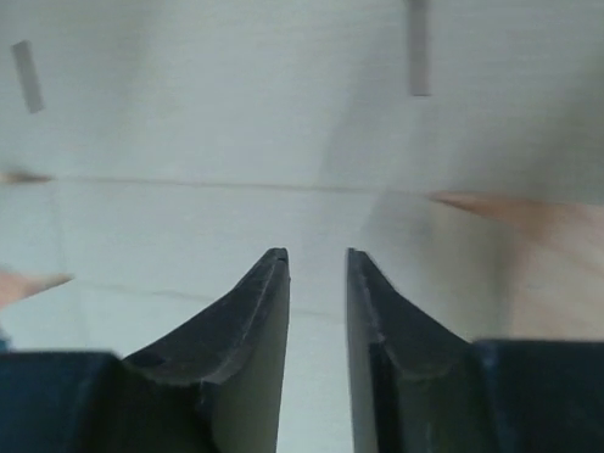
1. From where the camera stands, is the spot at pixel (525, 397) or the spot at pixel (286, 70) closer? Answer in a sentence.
Between the spot at pixel (525, 397) and the spot at pixel (286, 70), the one closer to the camera is the spot at pixel (525, 397).
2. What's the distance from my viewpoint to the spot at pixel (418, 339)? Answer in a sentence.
The spot at pixel (418, 339) appears at a camera distance of 3.3 inches.
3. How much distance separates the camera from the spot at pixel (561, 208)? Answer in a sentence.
In camera coordinates, the spot at pixel (561, 208) has a depth of 6.0 inches.
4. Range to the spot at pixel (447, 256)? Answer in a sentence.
From where the picture was taken, the spot at pixel (447, 256) is about 6.8 inches away.
